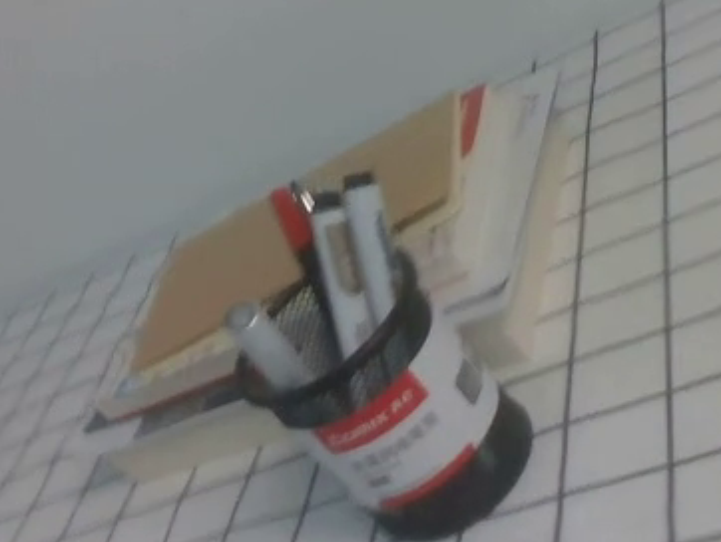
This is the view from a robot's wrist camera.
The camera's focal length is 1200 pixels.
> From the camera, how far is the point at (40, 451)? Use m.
0.826
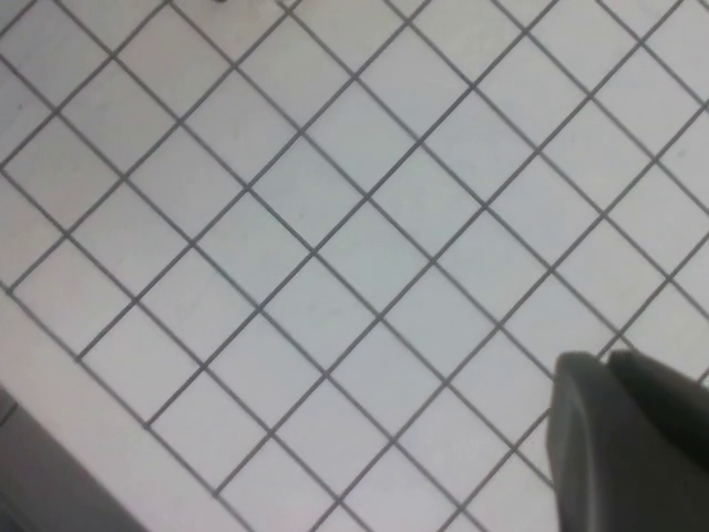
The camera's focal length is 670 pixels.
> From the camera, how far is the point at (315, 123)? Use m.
0.350
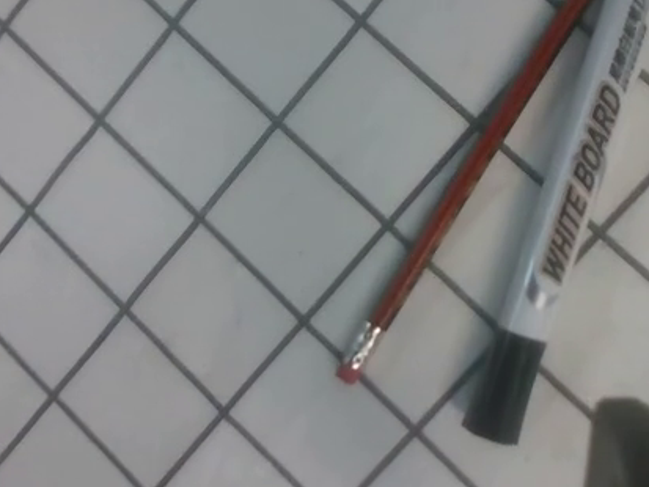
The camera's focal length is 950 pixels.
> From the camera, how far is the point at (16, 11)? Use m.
0.329
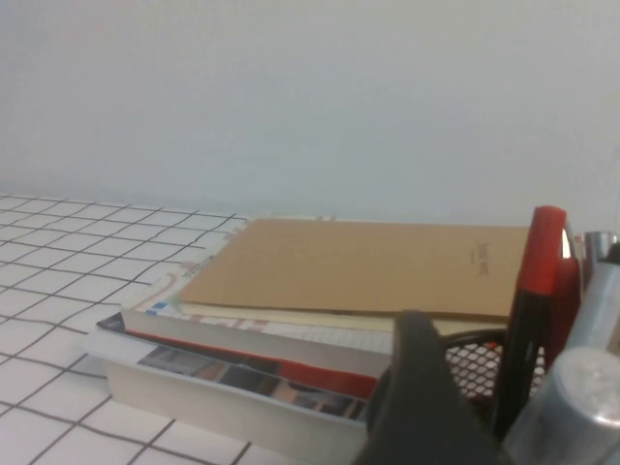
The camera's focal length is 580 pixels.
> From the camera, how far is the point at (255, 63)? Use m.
0.573
